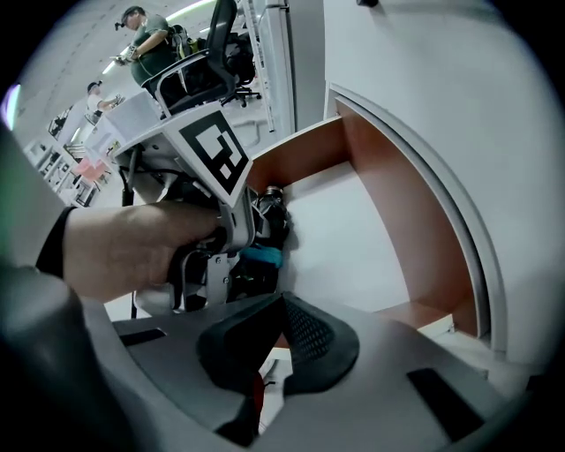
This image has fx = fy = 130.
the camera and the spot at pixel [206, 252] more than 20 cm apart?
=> no
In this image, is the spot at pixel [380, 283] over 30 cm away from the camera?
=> no
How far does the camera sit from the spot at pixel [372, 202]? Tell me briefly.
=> The spot at pixel [372, 202] sits about 19.5 cm away.
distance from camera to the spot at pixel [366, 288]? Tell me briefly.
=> It's about 16.1 cm away.
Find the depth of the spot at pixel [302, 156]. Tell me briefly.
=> It's 22.8 cm away.
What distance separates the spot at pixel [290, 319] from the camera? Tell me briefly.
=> The depth is 7.3 cm.
